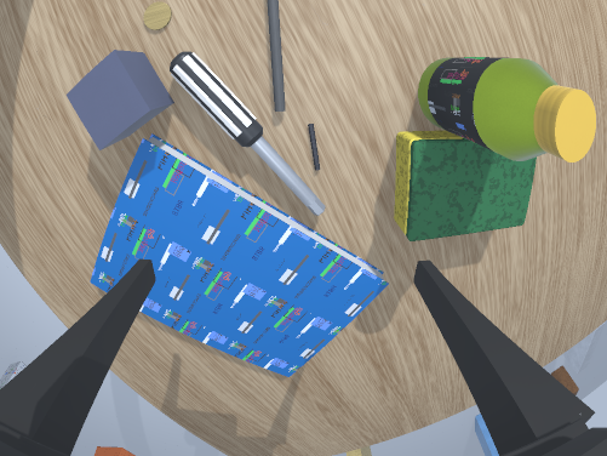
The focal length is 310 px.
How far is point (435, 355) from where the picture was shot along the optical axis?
12.30 inches

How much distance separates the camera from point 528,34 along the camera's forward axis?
6.43 inches

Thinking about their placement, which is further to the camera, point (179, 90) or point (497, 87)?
point (179, 90)

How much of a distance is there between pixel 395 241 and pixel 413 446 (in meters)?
2.78

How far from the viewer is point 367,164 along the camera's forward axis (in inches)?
8.12

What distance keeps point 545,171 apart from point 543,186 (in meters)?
0.01

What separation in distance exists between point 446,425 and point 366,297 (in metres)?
2.54

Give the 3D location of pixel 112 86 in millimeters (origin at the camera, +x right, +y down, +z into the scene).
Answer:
(-101, -74, 133)

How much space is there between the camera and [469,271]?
0.26m

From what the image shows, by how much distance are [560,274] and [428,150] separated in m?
0.27

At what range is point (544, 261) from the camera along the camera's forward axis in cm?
26.5

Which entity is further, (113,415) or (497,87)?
(113,415)

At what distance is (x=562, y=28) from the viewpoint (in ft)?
0.52

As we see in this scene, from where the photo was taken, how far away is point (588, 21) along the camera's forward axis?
15.2 centimetres

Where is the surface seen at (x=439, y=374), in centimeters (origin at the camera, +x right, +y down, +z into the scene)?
(16.7, 17.9, 33.2)

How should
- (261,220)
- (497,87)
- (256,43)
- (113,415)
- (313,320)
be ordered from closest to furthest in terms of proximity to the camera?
(497,87), (256,43), (261,220), (313,320), (113,415)

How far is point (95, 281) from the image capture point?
8.60 inches
